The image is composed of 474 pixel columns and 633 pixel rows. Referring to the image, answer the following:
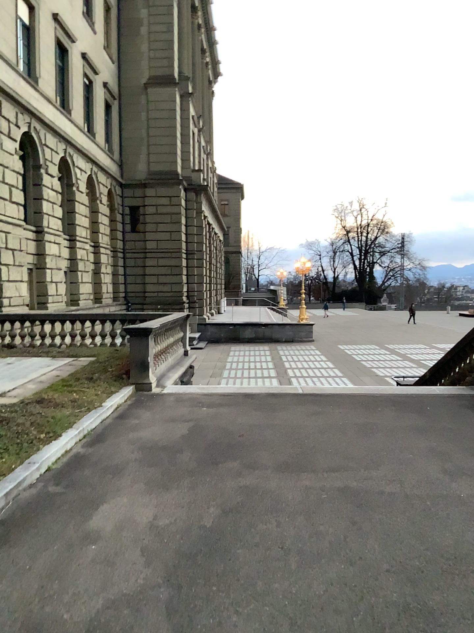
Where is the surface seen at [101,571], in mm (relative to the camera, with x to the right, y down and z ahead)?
(-779, 1509, 3029)

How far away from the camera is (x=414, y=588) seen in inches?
114

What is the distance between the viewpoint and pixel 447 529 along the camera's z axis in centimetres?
363

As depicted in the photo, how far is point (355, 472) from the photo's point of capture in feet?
15.4

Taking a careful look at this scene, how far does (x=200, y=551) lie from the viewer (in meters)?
3.28

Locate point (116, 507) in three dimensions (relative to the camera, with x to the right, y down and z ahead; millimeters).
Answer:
(-905, 1486, 3955)

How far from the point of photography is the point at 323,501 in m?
4.06

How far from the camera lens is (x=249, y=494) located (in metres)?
4.20

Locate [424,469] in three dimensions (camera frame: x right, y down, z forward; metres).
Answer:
(1.71, 1.45, 4.76)

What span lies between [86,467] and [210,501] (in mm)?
1385

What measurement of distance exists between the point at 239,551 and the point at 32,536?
1387 millimetres

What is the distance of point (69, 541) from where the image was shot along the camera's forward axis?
3.40 meters

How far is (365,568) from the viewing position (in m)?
3.08

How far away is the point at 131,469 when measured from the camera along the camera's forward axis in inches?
186
